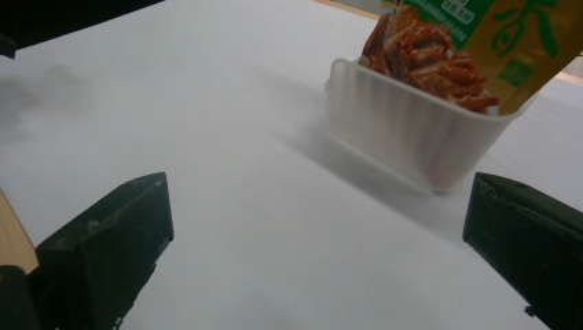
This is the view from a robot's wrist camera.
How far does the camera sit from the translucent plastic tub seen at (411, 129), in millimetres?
226 millimetres
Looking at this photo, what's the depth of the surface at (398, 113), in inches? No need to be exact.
9 inches
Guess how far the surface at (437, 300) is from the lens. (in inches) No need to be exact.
8 inches
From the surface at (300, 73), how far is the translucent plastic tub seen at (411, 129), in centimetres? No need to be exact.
19 centimetres
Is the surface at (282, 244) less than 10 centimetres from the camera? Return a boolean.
false
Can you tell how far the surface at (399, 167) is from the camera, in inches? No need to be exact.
10 inches
